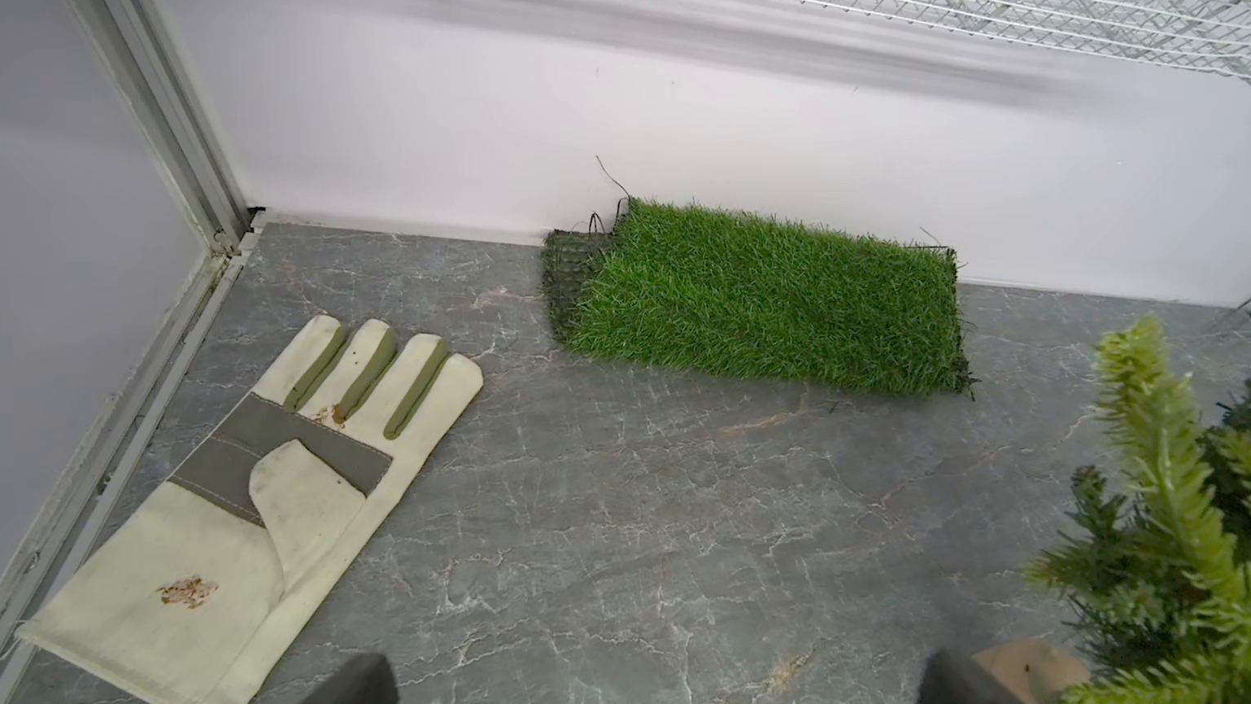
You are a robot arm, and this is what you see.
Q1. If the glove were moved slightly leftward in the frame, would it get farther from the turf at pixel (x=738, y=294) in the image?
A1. yes

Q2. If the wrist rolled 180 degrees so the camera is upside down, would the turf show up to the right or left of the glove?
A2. left

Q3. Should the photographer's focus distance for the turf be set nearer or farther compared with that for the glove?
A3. farther

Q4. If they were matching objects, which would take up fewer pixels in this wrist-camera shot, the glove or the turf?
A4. the turf

